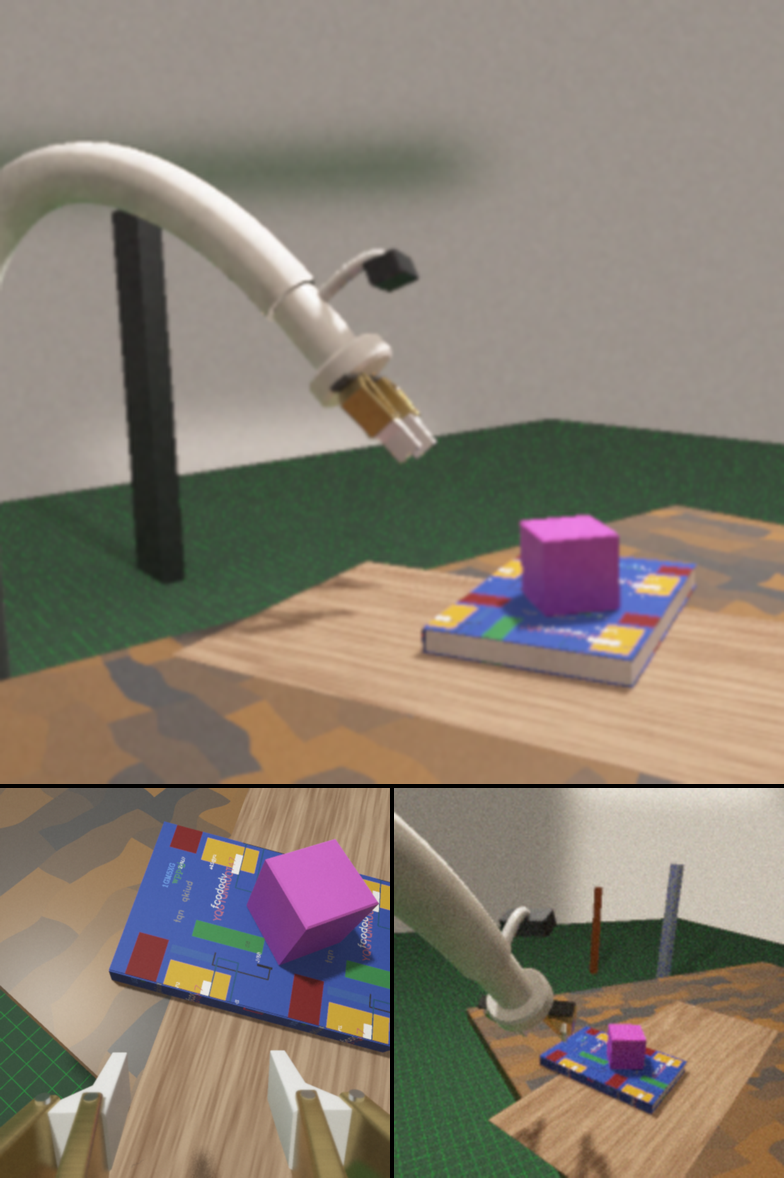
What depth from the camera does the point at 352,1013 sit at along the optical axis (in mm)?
275

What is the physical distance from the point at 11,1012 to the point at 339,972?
90.4 cm

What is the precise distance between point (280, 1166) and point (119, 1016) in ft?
0.517

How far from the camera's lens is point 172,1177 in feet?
0.785

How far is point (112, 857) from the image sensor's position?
0.329 m

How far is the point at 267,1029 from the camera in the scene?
283 mm

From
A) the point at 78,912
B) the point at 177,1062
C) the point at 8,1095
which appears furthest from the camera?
the point at 8,1095

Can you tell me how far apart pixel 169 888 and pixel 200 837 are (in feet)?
0.207

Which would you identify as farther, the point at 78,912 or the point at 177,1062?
the point at 78,912

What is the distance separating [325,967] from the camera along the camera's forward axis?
0.941 ft

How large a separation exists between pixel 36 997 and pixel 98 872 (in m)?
0.125

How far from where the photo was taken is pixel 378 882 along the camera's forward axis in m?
0.323

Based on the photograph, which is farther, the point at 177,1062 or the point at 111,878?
the point at 111,878

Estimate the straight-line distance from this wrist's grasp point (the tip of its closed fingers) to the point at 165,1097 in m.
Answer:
0.121

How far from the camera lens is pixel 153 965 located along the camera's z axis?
273mm

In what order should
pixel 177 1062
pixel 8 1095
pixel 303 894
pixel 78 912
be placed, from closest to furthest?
pixel 303 894, pixel 177 1062, pixel 78 912, pixel 8 1095

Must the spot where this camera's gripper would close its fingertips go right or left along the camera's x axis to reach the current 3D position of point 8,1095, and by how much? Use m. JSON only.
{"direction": "left", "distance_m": 0.458}

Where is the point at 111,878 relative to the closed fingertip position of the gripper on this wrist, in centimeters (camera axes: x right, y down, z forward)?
(-7.6, -13.2, 17.4)

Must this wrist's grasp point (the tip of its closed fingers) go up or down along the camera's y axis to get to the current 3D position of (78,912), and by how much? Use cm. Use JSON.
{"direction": "up", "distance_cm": 9.8}

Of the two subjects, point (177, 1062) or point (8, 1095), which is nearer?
point (177, 1062)

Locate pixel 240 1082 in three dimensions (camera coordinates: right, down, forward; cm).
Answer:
(3.4, 7.4, 26.6)

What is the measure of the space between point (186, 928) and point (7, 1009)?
837mm

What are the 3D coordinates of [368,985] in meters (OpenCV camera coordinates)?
(0.137, 0.002, 0.285)

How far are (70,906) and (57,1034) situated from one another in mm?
111

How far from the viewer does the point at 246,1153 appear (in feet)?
0.817

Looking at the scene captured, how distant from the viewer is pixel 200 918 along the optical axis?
0.292 m

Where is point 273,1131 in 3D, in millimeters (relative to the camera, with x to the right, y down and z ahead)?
(56, 106, 256)
